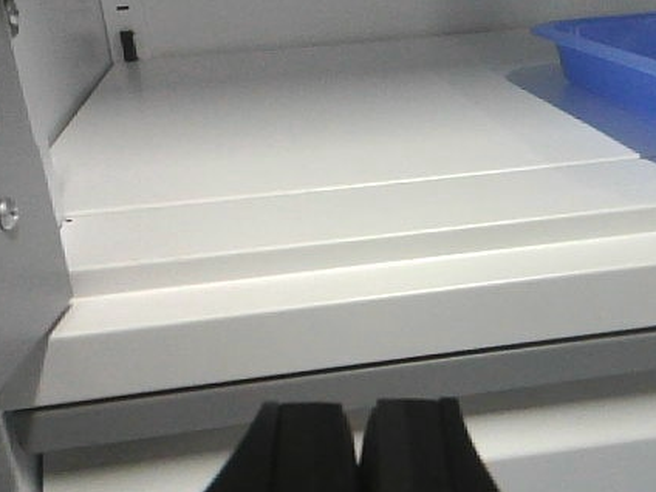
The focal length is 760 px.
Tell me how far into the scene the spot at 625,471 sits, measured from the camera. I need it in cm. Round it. 26 centimeters
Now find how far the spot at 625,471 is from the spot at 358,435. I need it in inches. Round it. 4 inches
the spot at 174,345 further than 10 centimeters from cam yes
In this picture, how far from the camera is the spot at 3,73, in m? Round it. 0.21 meters
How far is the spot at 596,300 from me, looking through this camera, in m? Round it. 0.24 meters
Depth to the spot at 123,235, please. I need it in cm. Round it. 28 centimeters
